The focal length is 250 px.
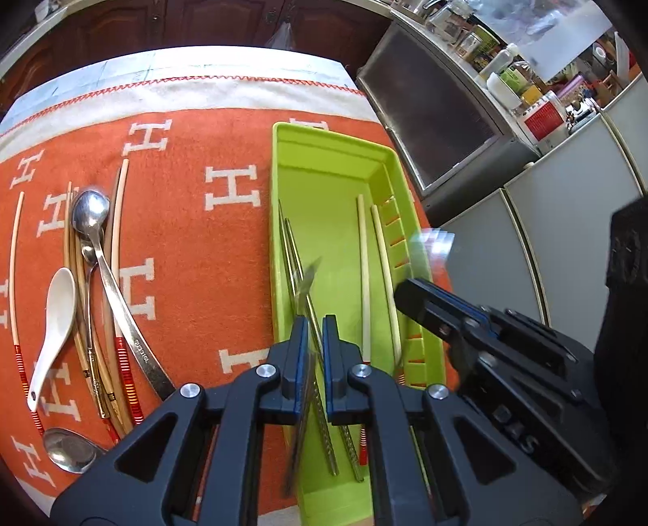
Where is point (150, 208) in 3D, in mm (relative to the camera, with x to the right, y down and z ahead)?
(-132, -37, 163)

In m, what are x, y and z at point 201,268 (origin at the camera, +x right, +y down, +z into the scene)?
(-0.082, 0.010, 0.164)

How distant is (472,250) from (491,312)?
516 millimetres

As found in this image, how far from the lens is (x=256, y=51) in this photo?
0.295m

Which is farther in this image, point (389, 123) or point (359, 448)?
point (389, 123)

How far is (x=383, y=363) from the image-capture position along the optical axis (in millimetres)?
183

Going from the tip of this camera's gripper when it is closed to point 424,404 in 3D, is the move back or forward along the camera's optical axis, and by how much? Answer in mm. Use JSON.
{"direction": "back", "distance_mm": 68}

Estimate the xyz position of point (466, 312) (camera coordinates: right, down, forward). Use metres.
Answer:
(0.070, 0.027, 0.099)

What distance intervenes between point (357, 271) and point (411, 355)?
8.4 centimetres

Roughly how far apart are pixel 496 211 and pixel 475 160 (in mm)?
129

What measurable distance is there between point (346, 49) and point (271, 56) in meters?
0.620

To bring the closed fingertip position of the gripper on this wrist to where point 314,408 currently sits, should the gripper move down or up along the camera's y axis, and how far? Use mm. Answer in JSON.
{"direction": "down", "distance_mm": 75}

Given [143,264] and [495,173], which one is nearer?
[143,264]

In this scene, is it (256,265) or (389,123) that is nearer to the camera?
(256,265)

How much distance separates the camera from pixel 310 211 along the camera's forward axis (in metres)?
0.211

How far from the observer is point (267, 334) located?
16.5cm

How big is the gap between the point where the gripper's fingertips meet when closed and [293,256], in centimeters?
7.0

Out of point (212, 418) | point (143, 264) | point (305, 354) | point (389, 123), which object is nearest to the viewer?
point (212, 418)

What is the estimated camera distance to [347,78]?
0.346 metres

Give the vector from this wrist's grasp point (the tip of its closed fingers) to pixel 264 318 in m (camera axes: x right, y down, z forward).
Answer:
(-0.037, 0.010, 0.038)

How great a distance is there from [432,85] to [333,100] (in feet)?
1.520

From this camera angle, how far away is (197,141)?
0.197 meters

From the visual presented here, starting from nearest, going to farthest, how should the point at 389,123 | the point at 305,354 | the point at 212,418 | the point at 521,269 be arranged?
the point at 212,418, the point at 305,354, the point at 521,269, the point at 389,123

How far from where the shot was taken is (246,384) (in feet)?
0.231

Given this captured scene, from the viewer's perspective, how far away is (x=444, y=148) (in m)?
0.553

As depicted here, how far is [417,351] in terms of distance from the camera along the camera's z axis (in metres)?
0.175

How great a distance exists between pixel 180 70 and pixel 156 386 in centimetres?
35.8
